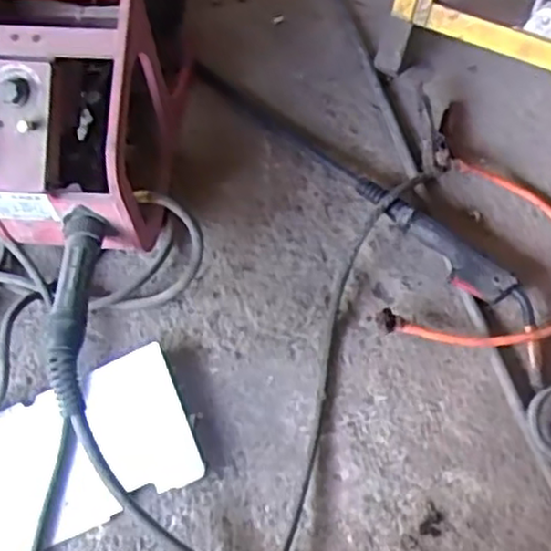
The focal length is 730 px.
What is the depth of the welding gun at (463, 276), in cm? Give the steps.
Endpoints: (357, 180), (542, 385)
Actual size ≈ 35.8 cm
Size in pixels = √((542 − 357)² + (385 − 180)²) = 276 px
Depth = focal length × actual size ÷ size in pixels = 730 × 35.8 ÷ 276 = 94.7 cm
